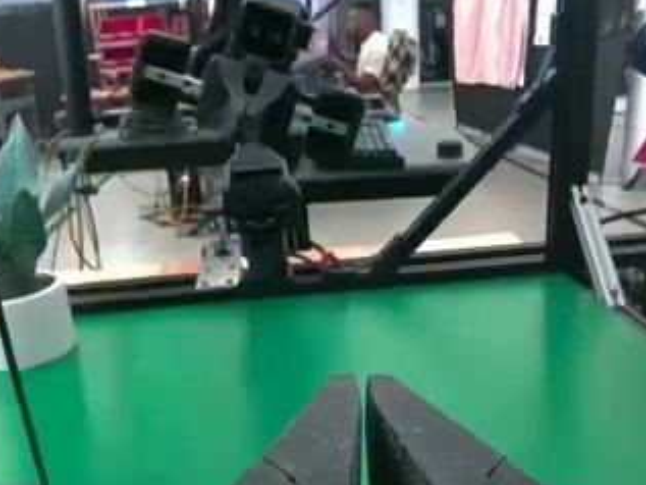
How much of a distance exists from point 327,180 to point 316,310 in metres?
0.48

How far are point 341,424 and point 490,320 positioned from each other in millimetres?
631

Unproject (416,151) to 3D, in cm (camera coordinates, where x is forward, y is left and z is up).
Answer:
(127.5, -17.7, 17.0)

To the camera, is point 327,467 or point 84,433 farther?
point 84,433

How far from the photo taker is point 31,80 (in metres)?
5.36

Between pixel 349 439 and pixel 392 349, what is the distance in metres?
0.57

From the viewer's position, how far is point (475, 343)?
0.64 m

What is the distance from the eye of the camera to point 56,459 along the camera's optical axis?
0.49 meters

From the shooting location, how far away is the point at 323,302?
760 mm

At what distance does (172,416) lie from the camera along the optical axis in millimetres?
539

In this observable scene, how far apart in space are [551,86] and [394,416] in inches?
29.25

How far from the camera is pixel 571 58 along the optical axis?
2.462 feet

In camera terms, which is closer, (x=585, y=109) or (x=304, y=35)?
(x=304, y=35)

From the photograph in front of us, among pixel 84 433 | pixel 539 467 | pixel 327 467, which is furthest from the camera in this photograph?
pixel 84 433

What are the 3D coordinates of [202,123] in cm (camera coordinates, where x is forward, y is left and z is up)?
(53.0, 9.6, 9.4)

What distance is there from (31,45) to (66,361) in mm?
5372

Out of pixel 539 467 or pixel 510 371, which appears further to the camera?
pixel 510 371

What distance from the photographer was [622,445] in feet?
1.53

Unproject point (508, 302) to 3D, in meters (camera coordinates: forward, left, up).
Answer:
(0.727, -0.203, -0.067)

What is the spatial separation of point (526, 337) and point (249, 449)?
1.000 ft

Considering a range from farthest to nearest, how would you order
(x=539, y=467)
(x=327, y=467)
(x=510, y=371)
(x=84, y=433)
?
(x=510, y=371)
(x=84, y=433)
(x=539, y=467)
(x=327, y=467)

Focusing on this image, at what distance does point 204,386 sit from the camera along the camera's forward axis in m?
0.59

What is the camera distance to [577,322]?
26.37 inches
